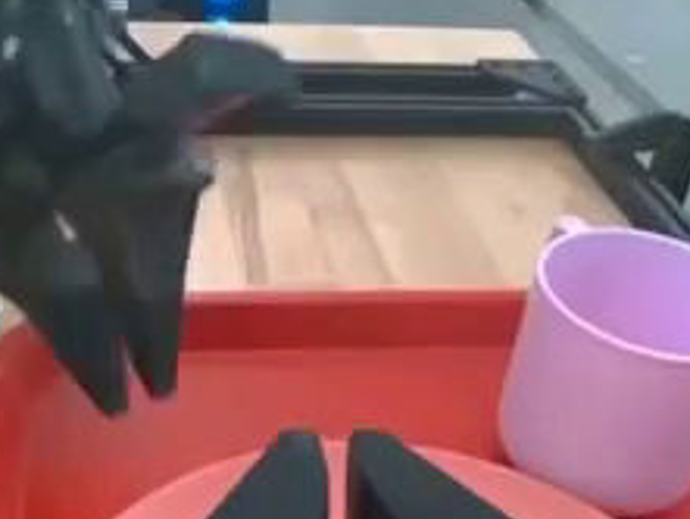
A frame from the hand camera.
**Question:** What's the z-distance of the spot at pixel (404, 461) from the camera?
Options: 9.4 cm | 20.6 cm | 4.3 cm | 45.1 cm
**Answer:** 9.4 cm

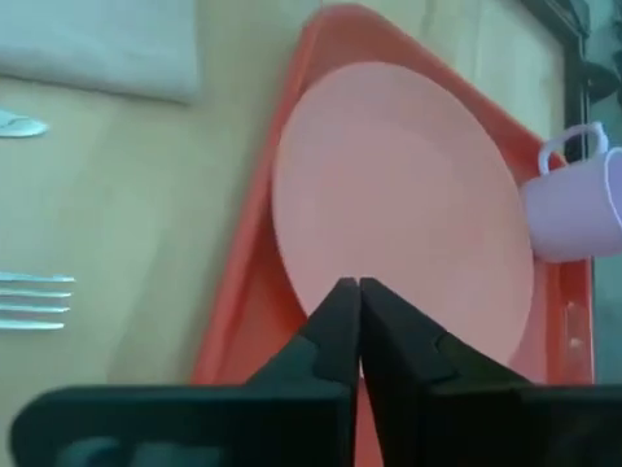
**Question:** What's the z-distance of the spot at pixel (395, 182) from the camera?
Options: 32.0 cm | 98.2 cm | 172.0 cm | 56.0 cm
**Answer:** 32.0 cm

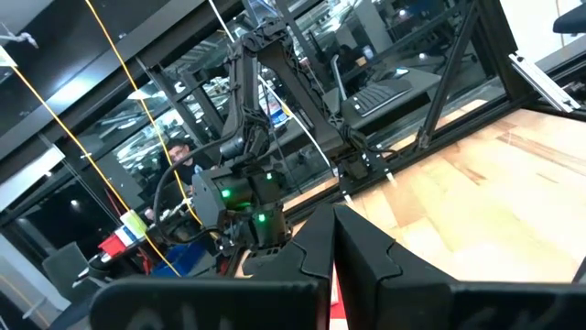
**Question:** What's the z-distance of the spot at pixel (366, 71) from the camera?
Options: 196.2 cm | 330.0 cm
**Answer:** 330.0 cm

